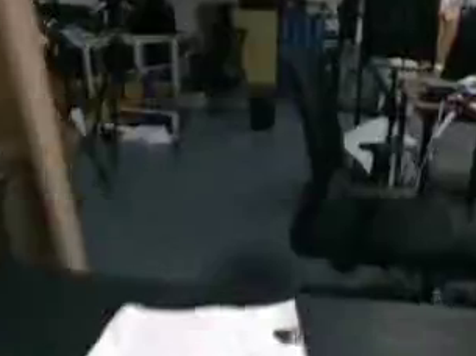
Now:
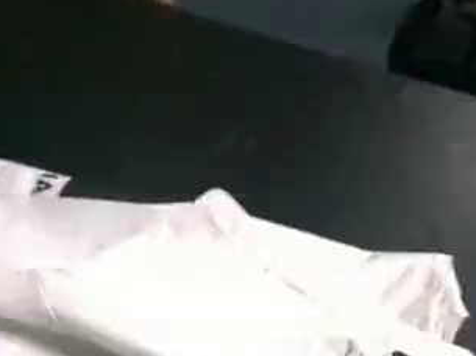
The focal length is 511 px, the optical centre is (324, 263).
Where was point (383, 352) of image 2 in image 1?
out of view
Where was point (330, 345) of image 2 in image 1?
out of view
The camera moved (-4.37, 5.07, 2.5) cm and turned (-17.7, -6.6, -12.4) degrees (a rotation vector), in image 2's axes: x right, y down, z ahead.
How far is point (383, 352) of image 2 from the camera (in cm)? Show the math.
Same point in image 1: out of view, so can't triangulate
Depth ~ 23.5 cm
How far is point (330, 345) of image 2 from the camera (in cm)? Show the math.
Same point in image 1: out of view, so can't triangulate
Depth ~ 23.2 cm
